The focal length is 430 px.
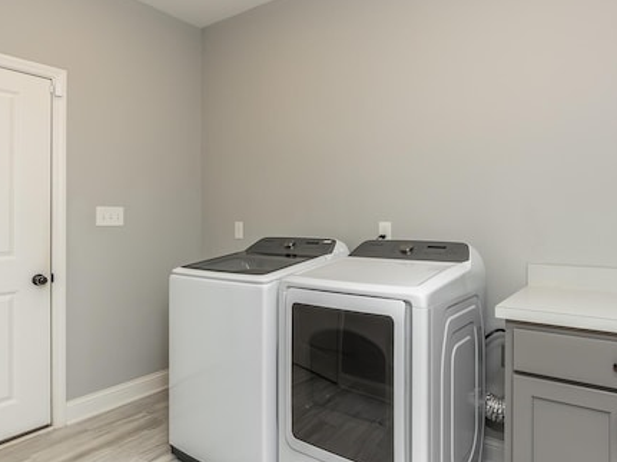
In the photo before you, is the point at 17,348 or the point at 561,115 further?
the point at 17,348

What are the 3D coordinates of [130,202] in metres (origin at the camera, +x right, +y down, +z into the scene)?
(-1.14, -0.19, 2.95)

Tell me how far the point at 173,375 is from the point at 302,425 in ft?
2.54

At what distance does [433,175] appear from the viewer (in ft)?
7.06

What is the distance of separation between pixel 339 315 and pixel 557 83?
140 centimetres

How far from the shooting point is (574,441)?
4.14 ft

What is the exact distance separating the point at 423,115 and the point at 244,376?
154 cm

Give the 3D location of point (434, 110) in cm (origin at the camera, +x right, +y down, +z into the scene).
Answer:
(66, -63, 213)

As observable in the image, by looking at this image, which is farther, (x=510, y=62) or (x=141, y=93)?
(x=141, y=93)

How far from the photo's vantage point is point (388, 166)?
2.32 m

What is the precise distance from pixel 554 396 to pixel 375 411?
602 mm

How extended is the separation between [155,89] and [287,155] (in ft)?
3.48

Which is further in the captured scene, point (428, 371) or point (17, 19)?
point (17, 19)

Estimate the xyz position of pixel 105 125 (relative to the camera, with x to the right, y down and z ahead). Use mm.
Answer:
(-1243, -663, 2807)

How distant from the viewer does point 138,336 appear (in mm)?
3031

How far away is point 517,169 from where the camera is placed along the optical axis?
188 cm

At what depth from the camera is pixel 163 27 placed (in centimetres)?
309

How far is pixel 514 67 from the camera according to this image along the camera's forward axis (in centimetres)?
188

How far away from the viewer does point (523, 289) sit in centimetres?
177

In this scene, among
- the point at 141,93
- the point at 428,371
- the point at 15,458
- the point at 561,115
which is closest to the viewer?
the point at 428,371

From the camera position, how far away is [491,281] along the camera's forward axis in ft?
6.47

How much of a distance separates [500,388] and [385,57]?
1823mm

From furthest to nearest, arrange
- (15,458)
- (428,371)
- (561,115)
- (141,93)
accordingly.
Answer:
(141,93) > (15,458) > (561,115) > (428,371)
